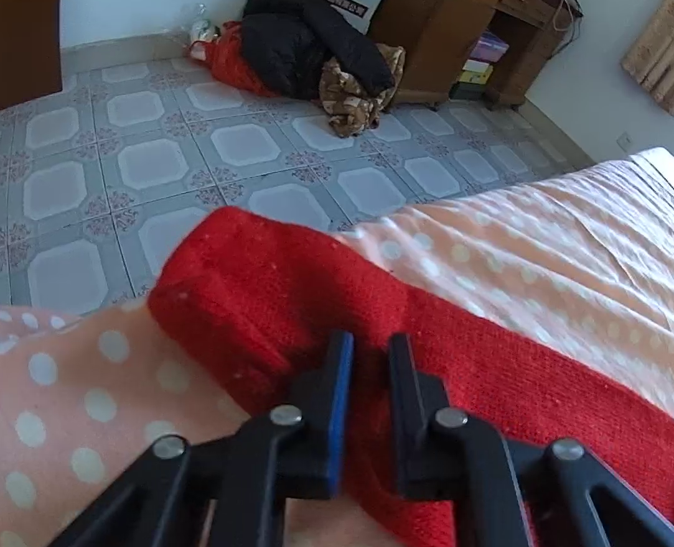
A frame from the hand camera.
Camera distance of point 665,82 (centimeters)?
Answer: approximately 119.8 cm
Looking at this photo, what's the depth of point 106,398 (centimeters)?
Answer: approximately 8.2 cm
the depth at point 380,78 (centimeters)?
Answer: approximately 115.9 cm
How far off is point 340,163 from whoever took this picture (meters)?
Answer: approximately 1.140 m
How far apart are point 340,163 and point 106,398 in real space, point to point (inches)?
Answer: approximately 44.2 in
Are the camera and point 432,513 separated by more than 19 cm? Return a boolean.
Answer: false
